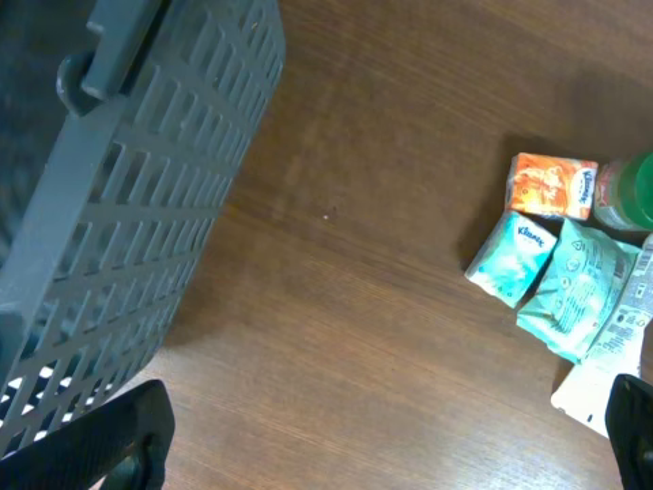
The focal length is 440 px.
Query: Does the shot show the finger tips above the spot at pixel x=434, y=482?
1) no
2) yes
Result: 2
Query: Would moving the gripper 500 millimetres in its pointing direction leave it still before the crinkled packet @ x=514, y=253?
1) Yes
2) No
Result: 2
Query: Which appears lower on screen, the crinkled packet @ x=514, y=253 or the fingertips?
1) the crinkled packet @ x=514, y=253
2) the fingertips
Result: 2
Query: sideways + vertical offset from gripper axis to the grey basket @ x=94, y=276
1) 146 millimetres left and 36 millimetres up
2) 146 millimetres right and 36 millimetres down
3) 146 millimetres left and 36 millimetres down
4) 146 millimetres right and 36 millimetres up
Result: 3
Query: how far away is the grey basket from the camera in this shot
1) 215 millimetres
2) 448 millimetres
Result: 1
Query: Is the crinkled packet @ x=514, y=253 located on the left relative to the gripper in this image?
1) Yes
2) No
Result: 2
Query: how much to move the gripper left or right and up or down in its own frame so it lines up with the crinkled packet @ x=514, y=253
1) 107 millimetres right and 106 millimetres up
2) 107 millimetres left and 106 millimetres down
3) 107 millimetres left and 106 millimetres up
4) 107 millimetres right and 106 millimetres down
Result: 4
